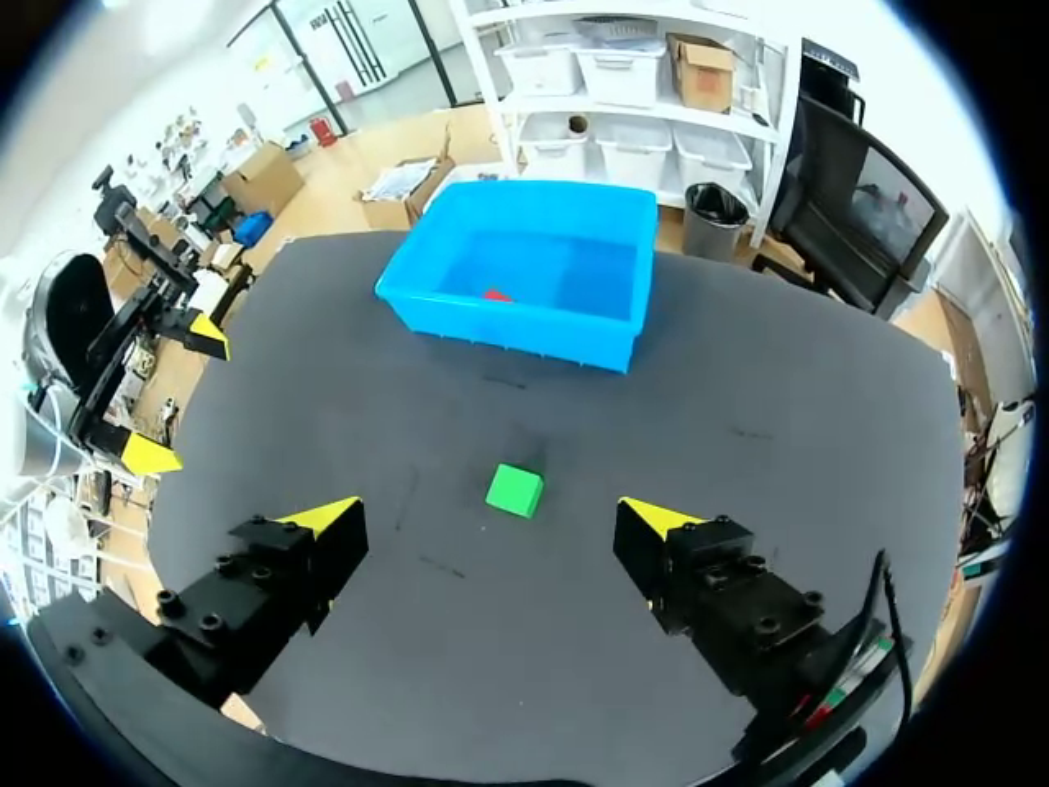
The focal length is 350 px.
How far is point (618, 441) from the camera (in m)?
0.250
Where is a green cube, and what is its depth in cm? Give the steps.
Location: (515, 491)
Opposite edges: (492, 483), (538, 498)
Size in pixels = √((538 - 492)² + (498 - 483)²) = 48 px
Actual size ≈ 3.2 cm
Distance = focal length × actual size / size in pixels = 350 × 3.2 / 48 = 23.3 cm
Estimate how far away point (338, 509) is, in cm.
8.7
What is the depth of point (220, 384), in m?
0.400
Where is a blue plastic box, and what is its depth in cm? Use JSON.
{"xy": [533, 266], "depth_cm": 34.4}
